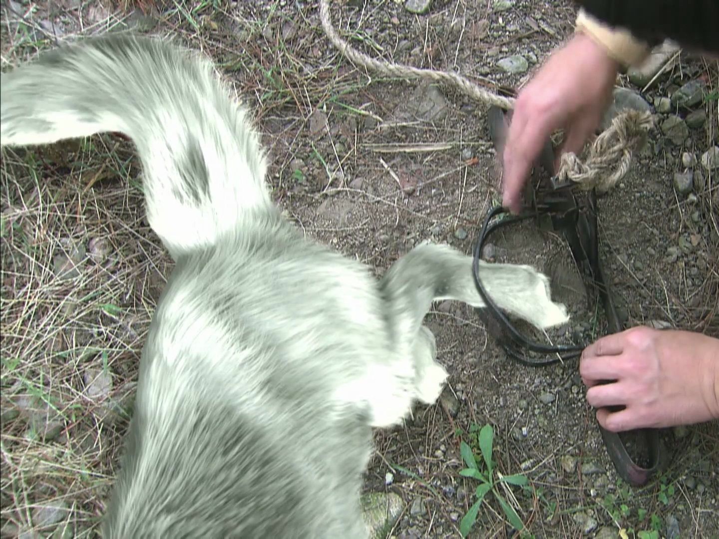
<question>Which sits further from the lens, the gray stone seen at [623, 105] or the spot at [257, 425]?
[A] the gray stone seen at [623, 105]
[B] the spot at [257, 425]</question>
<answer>A</answer>
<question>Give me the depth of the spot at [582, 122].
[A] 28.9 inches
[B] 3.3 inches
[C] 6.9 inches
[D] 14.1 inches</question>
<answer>A</answer>
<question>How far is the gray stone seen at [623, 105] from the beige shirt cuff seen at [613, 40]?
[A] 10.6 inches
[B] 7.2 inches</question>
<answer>B</answer>
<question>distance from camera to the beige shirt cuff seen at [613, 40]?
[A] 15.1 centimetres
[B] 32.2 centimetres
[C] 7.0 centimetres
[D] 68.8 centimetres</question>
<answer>D</answer>
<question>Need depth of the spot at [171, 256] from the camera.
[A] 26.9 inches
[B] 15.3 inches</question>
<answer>A</answer>
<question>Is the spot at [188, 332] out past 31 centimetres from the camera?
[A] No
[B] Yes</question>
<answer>B</answer>
